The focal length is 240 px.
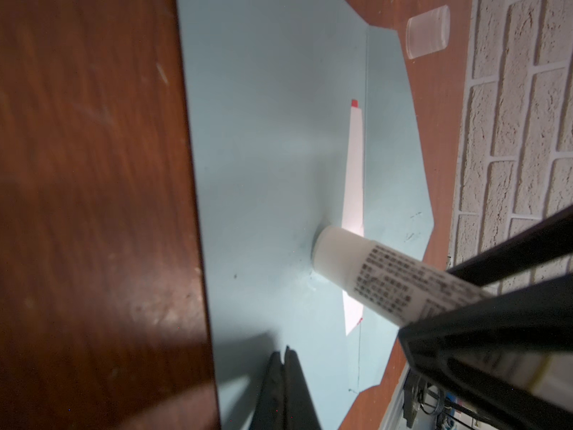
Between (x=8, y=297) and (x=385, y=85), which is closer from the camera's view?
(x=8, y=297)

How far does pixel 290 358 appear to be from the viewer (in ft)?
0.275

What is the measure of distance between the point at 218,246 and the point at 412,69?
0.230 m

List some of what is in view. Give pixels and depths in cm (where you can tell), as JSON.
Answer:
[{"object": "clear plastic cap", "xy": [427, 31]}, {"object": "white glue stick", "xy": [375, 271], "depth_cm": 9.3}, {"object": "letter strip", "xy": [354, 167], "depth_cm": 13.7}]

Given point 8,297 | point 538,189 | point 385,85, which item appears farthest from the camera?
point 538,189

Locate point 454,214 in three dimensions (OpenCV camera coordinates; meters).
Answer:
(0.412, 0.000, 0.595)

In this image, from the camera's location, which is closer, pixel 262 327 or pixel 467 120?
pixel 262 327

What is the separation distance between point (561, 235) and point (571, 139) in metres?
0.605

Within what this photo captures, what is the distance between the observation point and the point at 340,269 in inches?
4.02

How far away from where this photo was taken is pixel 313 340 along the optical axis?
0.120m

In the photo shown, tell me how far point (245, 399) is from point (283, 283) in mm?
42

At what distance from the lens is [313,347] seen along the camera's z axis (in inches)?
4.74

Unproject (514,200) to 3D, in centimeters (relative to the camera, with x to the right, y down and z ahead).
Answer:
(48.5, -2.7, 51.9)

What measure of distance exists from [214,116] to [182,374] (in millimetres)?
69

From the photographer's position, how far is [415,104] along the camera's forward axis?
0.761ft

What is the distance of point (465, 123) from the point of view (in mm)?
547

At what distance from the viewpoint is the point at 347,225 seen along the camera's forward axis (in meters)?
0.136

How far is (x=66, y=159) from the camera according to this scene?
47 millimetres
